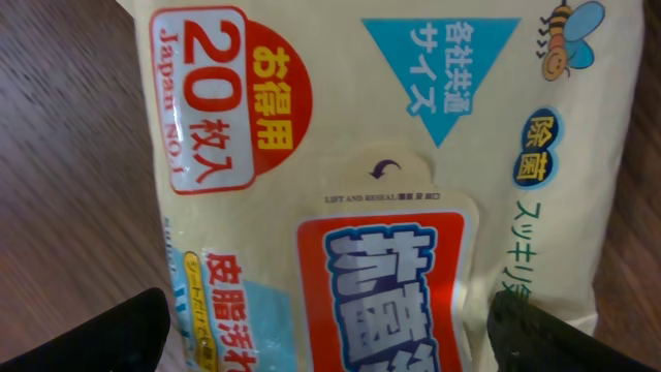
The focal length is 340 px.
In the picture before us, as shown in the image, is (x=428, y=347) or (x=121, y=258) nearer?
(x=428, y=347)

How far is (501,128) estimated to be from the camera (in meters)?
0.076

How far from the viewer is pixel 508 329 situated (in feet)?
0.275

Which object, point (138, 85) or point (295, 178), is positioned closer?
point (295, 178)

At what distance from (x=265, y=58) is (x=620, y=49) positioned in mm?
80

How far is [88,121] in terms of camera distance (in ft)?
0.371

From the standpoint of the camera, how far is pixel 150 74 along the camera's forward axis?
0.234 ft

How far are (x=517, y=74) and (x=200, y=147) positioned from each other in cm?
7.1

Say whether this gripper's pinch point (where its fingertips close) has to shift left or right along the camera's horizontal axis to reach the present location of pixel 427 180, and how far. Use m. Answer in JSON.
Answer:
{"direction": "right", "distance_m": 0.023}

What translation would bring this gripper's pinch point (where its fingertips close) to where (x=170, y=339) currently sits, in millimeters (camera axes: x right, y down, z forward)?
(-58, 23, 30)

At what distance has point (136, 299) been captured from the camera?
8.3 cm

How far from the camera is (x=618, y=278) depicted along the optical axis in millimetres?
103

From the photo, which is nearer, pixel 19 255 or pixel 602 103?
pixel 602 103

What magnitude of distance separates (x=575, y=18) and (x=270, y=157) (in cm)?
7.3

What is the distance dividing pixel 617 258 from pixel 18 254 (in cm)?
20.7

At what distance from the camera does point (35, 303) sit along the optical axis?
0.420ft

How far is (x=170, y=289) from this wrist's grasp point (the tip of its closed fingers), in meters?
0.062

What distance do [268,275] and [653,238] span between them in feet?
0.374

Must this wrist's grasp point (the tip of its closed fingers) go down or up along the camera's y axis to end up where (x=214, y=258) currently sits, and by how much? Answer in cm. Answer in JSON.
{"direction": "up", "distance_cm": 1.8}

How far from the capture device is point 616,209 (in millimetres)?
100

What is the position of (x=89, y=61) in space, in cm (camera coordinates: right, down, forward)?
(-7.9, -4.1, 11.0)

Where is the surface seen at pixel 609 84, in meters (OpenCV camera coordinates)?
(0.067, -0.024, 0.078)

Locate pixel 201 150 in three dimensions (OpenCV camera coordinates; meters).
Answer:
(-0.027, -0.007, 0.072)

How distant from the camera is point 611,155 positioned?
0.083 m

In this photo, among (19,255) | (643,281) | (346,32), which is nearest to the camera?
(346,32)

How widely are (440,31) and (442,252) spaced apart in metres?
0.049

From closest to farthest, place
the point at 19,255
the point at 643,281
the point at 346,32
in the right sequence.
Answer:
the point at 346,32 → the point at 643,281 → the point at 19,255
